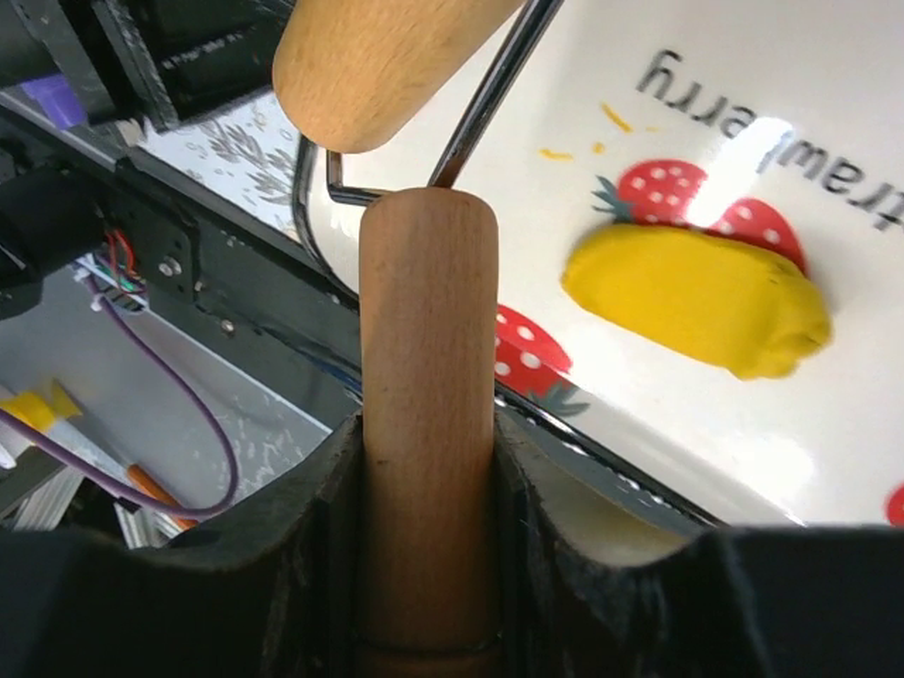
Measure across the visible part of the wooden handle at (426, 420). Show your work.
Actual size ≈ 2.5 cm
Endpoints: (363, 420), (492, 420)
Apparent size = 492 − 363 = 129 px
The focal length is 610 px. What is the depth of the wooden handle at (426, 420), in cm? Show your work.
Depth = focal length × actual size ÷ apparent size = 610 × 2.5 ÷ 129 = 11.8 cm
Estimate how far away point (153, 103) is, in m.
0.218
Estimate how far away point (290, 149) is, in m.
0.316
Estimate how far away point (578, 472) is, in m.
0.345
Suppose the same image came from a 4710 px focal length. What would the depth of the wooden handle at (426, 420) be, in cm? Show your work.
Depth = focal length × actual size ÷ apparent size = 4710 × 2.5 ÷ 129 = 91.3 cm
